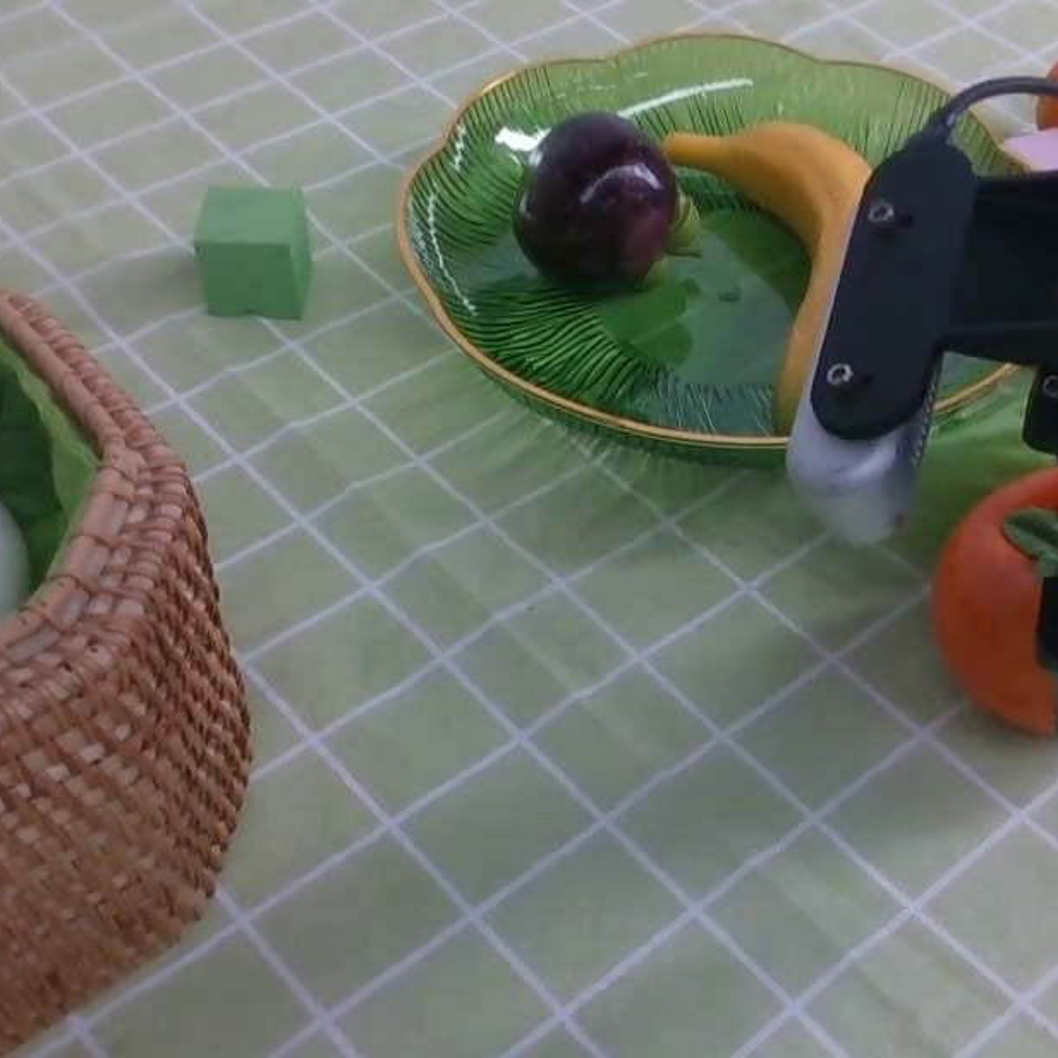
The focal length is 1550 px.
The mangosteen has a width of 6.6 centimetres.
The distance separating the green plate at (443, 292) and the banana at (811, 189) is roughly 14.5 centimetres.
